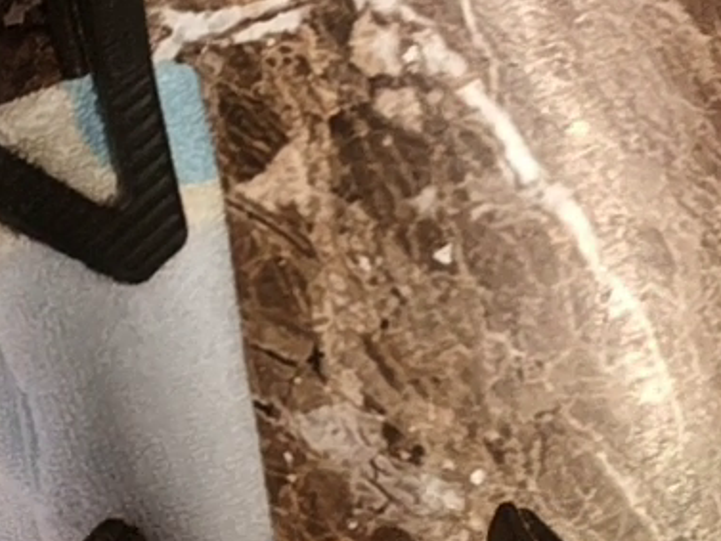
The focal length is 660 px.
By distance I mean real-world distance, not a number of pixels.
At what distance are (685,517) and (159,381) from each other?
117 millimetres

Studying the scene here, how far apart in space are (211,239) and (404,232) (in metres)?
0.039

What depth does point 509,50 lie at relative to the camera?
131mm

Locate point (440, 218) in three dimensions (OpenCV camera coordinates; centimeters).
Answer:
(1.6, -1.0, 13.2)

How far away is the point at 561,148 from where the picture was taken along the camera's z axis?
0.429ft

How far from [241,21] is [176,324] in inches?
2.61

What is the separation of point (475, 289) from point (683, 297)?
47 mm

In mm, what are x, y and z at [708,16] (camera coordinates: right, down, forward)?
(81, -56, 129)

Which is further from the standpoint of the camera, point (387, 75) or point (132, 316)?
point (387, 75)

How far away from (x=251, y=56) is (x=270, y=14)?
0.010 metres

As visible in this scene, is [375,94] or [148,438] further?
[375,94]

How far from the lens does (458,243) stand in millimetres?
132

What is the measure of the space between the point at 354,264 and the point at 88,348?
0.055 metres

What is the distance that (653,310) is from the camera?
0.429 feet

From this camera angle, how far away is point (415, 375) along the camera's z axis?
13.3cm

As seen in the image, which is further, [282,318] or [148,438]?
[282,318]

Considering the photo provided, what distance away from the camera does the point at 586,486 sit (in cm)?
13.2

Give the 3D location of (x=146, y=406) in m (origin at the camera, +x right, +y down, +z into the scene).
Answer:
(-0.037, 0.024, 0.109)

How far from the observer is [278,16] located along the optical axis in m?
0.132

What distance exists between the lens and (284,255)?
0.437ft

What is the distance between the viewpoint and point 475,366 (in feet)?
0.434
